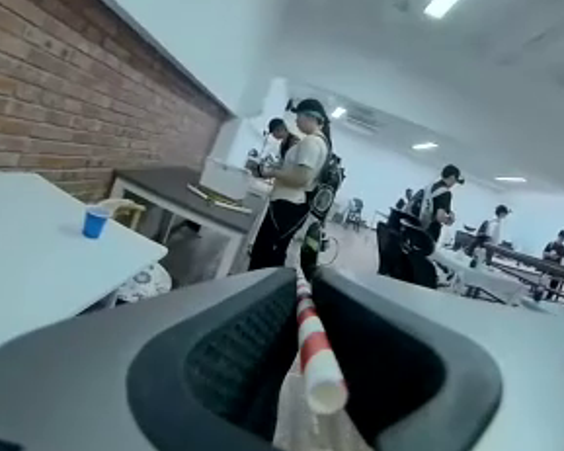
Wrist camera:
Question: Can you tell if the blue cup located at (x=94, y=223) is more than 5 ft away from the camera? Reply YES or NO.
Answer: NO.

Question: Which is nearer in depth, pixel (x=418, y=159) or pixel (x=112, y=22)?
Answer: Pixel (x=112, y=22).

Question: how far apart the blue cup located at (x=94, y=223) and pixel (x=297, y=24)
Answer: ~11.4 ft.

